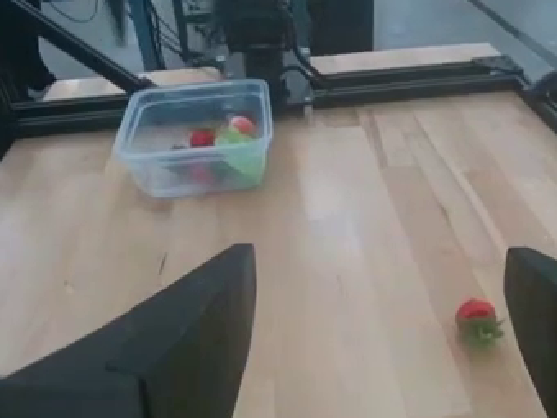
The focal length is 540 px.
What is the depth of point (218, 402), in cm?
8.4
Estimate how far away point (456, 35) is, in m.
3.35
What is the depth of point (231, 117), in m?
0.72
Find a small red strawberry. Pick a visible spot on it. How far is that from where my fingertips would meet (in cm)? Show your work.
Where the fingertips would meet: at (387, 277), depth ≈ 10.9 cm
Small red strawberry: at (477, 320), depth ≈ 42.2 cm
Forward = object depth - fingertip depth = 42.2 - 10.9 = 31.3 cm
Right of the fingertips ≈ 10.1 cm
Down from the fingertips ≈ 8.7 cm
Distance = √(forward² + right² + down²) = √(31.3² + 10.1² + 8.7²) = 34.0 cm
